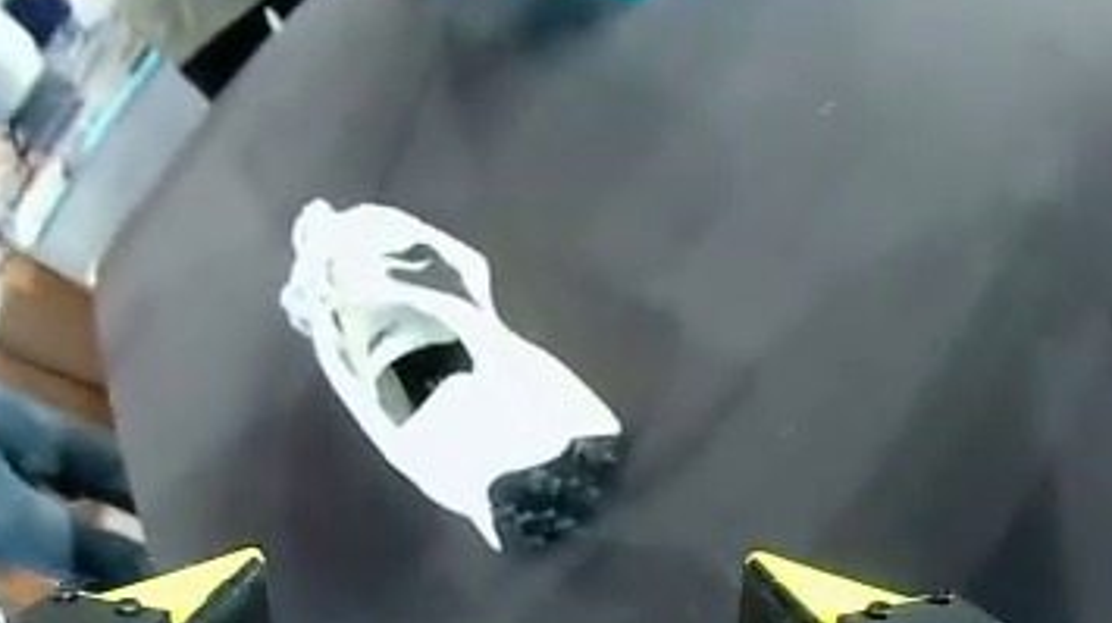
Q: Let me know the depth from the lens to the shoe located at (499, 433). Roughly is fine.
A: roughly 11 inches
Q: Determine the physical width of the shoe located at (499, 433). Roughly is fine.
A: roughly 3 inches
